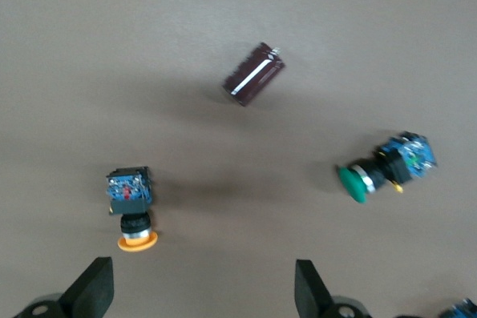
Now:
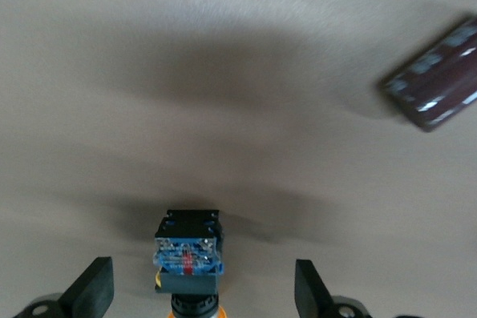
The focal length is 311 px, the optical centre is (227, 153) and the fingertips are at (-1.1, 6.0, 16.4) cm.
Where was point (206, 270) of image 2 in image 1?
[137, 196]
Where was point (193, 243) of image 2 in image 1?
[128, 179]
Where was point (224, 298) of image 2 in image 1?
[158, 227]
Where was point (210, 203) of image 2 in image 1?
[141, 162]
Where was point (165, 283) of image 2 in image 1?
[114, 208]
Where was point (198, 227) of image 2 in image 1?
[132, 172]
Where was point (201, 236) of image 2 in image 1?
[132, 174]
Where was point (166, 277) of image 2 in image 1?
[114, 204]
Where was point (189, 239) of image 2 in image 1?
[125, 176]
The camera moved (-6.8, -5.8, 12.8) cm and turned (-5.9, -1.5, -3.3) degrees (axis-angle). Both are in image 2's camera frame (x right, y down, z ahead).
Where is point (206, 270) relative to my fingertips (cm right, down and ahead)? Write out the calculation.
In image 1: (137, 196)
Lens distortion: small
Corrected for the turn = (137, 196) rotated by (5.9, 1.5, 3.3) degrees = (145, 159)
Shift in y = 159 - 270 = -111 px
Pixels from centre = 159 - 153 = 6 px
Depth = (focal length * move down - pixels from centre * move ahead) / shift = (311 * (-5.8) - 6 * 12.8) / (-111) = (-1803.8 - 76.8) / (-111) = -1880.6 / (-111) = 16.9 cm
Right of the camera = (x - centre x) * depth / focal length = (206 - 227) * 16.9 / 311 = -1.1 cm
Down from the camera = (y - centre y) * depth / focal length = (270 - 153) * 16.9 / 311 = 6.4 cm
Offset = (right, down, depth) - fingertips = (-1.1, 6.4, 16.9) - (-1.1, 6.0, 16.4) = (0.0, 0.4, 0.5) cm
If I closed now, would that point be between the fingertips? yes
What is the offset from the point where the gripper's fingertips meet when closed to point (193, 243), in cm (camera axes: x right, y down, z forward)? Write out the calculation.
In image 1: (128, 179)
Lens distortion: small
Corrected for the turn = (128, 179) rotated by (5.9, 1.5, 3.3) degrees = (137, 141)
Shift in y = 141 - 243 = -102 px
Pixels from centre = 141 - 153 = -12 px
Depth = (focal length * move down - pixels from centre * move ahead) / shift = (311 * (-5.8) - (-12) * 12.8) / (-102) = (-1803.8 - (-153.6)) / (-102) = -1650.2 / (-102) = 16.2 cm
Right of the camera = (x - centre x) * depth / focal length = (193 - 227) * 16.2 / 311 = -1.8 cm
Down from the camera = (y - centre y) * depth / focal length = (243 - 153) * 16.2 / 311 = 4.7 cm
Offset = (right, down, depth) - fingertips = (-1.8, 4.7, 16.2) - (-1.1, 6.0, 16.4) = (-0.7, -1.3, -0.2) cm
If I closed now, would that point be between the fingertips? maybe
